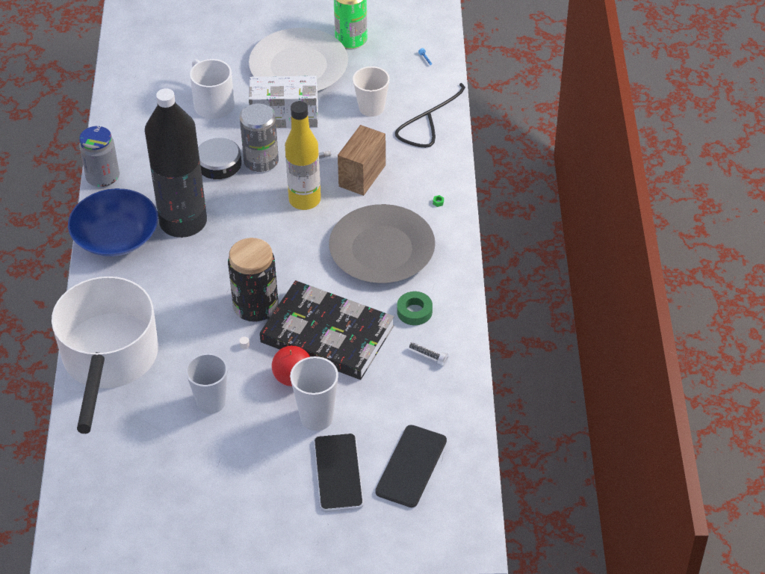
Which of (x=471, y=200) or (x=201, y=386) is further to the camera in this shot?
(x=471, y=200)

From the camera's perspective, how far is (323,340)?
2867 mm

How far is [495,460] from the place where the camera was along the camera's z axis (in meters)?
2.73

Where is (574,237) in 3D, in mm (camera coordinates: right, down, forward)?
(442, -115, 3879)

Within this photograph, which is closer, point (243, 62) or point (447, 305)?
point (447, 305)

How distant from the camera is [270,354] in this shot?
2.88 m

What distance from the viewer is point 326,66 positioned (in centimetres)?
335.1

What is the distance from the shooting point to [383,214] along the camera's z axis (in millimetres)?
3076

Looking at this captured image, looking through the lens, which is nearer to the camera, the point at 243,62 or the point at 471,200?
the point at 471,200

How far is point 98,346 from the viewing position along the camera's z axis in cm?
289.0

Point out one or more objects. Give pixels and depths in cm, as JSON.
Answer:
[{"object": "bottle", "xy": [302, 161], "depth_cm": 300.6}, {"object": "jar", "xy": [98, 156], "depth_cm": 307.7}]

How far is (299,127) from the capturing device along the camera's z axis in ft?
9.72

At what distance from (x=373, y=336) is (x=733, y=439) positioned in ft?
3.78

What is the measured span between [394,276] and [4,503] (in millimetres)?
1134

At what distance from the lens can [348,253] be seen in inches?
118.91

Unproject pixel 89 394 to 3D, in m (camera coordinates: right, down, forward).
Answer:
(-0.468, 0.171, 2.687)

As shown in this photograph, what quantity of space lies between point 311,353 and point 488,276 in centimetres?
120.8

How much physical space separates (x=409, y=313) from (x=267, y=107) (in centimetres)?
49.7
